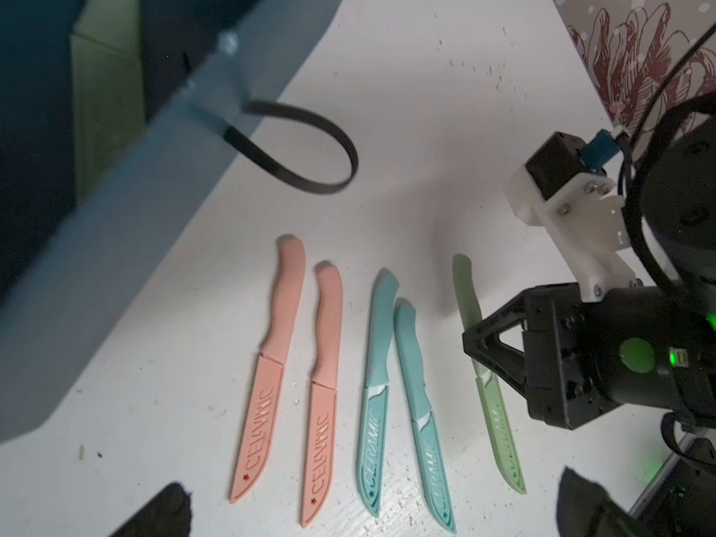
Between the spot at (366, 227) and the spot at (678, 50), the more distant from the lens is the spot at (678, 50).
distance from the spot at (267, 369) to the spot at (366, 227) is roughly 5.5 in
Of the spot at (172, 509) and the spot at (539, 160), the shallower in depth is the spot at (172, 509).
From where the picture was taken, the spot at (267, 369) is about 10.8 in away.
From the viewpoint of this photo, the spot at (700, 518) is 14.4 in away.
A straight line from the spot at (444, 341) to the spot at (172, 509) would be 11.1 in long.
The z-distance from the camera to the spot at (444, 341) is 13.4 in.
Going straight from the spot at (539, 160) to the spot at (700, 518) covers 16.1 in.
